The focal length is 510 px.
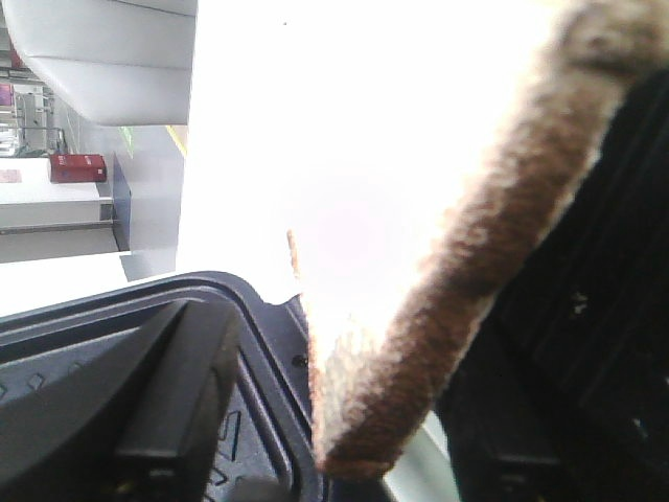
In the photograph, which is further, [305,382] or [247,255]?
[247,255]

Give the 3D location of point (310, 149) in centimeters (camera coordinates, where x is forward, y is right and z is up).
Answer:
(14.1, -0.7, 2.2)

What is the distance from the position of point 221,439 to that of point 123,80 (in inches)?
42.74

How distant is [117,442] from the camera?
80 mm

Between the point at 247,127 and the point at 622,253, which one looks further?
the point at 247,127

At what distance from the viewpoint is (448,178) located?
0.072 m

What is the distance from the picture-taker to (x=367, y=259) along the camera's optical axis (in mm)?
95

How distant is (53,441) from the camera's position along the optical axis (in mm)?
67

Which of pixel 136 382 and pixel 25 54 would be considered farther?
pixel 25 54

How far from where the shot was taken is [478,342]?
0.106 meters

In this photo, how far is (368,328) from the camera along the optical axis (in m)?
0.090

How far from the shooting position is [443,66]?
0.077m

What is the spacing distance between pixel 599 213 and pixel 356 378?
0.209ft

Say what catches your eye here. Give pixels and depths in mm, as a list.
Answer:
- held slice (470, 241): 70 mm

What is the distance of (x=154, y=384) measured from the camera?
0.092 m

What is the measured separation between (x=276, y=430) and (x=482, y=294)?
0.115m

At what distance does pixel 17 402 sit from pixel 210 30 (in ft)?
1.434

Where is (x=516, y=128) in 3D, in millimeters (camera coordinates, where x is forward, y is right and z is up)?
(63, 22, 12)
